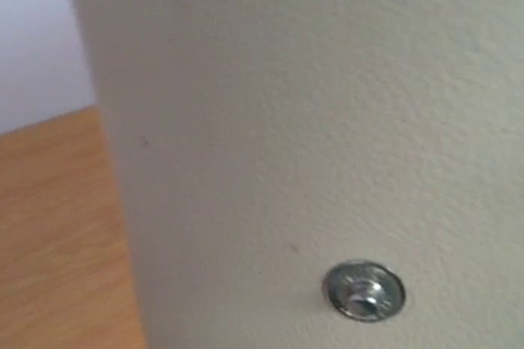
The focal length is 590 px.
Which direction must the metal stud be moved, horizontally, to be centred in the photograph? left
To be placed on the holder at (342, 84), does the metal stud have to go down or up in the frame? up
